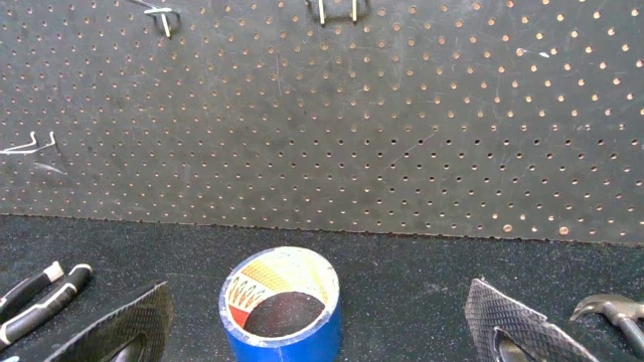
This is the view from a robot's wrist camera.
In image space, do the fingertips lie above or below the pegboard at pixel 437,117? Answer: Below.
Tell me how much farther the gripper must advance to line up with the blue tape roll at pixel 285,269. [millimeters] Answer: 133
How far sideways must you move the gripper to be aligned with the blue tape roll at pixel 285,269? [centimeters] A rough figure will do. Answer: left by 3
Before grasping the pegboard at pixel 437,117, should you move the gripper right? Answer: Yes.
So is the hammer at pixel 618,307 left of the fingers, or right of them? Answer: right
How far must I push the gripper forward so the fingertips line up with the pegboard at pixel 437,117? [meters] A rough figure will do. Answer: 0.23
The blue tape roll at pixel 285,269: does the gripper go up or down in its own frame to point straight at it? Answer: down
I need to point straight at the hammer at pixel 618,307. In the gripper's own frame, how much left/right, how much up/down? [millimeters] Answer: right by 220; down by 122
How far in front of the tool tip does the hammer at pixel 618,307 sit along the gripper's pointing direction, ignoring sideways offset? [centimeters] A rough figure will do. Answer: 10
